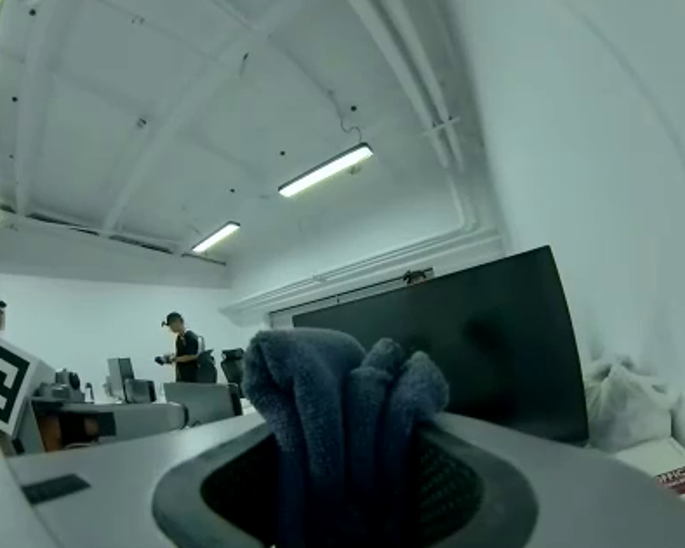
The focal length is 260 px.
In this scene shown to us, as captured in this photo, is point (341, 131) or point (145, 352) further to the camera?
point (145, 352)

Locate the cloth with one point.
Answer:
[336, 432]

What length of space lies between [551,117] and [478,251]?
281.9 cm

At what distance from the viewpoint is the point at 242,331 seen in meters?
5.75

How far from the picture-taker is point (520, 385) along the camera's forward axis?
393 millimetres

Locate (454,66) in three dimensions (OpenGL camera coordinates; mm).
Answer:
(1075, 2013, -2037)

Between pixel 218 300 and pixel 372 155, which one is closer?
pixel 372 155

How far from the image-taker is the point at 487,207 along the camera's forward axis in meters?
3.06

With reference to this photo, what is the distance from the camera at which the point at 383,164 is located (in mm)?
3604

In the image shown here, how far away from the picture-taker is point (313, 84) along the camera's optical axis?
2269mm

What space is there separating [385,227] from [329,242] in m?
1.02

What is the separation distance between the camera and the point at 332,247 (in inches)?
171.23

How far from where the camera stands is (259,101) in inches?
92.33

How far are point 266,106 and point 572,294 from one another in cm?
301.7

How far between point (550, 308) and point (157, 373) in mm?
5293

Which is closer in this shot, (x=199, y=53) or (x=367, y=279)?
(x=199, y=53)

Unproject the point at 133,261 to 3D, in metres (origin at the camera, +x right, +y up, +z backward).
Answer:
(-3.905, 0.222, -4.186)

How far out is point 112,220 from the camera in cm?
343.6
